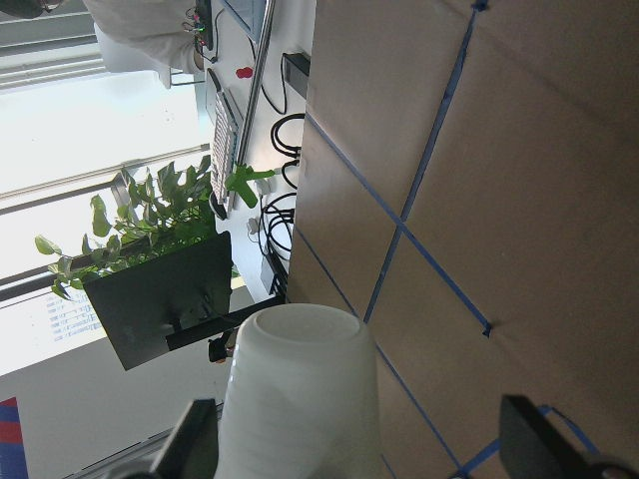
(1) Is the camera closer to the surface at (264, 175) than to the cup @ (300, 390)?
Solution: no
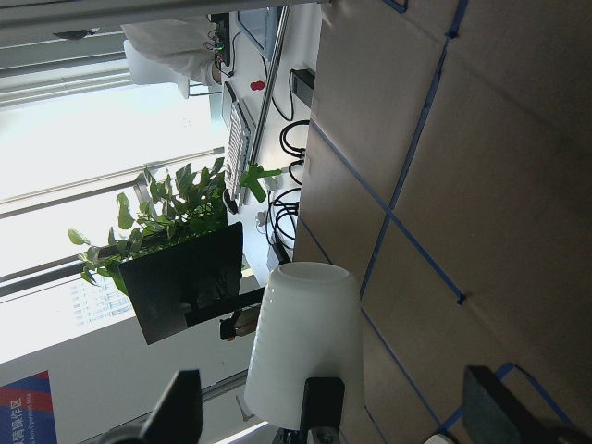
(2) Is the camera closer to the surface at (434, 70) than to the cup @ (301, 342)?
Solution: no
